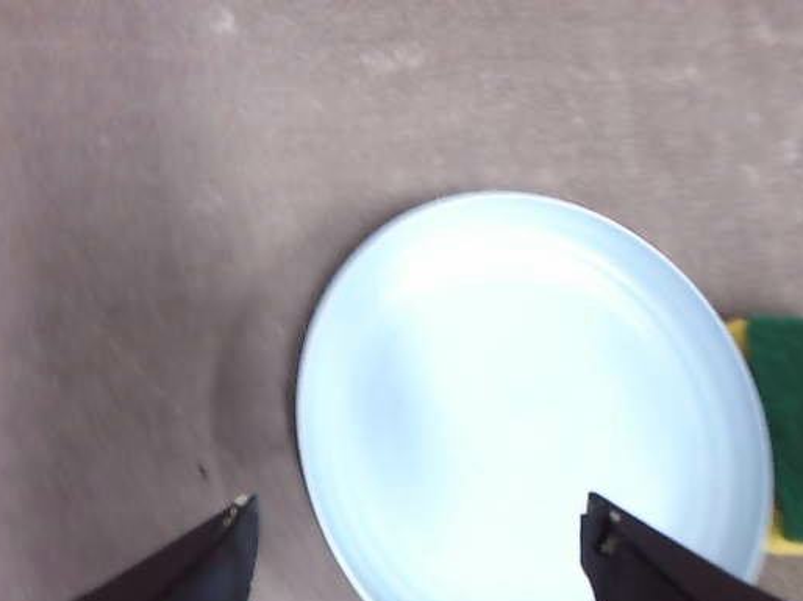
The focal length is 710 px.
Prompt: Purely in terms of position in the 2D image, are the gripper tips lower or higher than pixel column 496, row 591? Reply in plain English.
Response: The gripper tips are higher in the 2D image.

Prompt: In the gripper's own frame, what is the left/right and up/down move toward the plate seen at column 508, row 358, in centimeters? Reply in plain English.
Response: In the gripper's frame, pointing the fingers straight at the plate seen at column 508, row 358 calls for a shift of 3.9 cm right and 3.0 cm down.

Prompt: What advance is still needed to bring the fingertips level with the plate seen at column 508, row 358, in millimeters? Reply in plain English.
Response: To be level with the plate seen at column 508, row 358, the gripper must still advance 180 mm.

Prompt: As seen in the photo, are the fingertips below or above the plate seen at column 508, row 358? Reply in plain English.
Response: In the photo, the fingertips are below the plate seen at column 508, row 358.

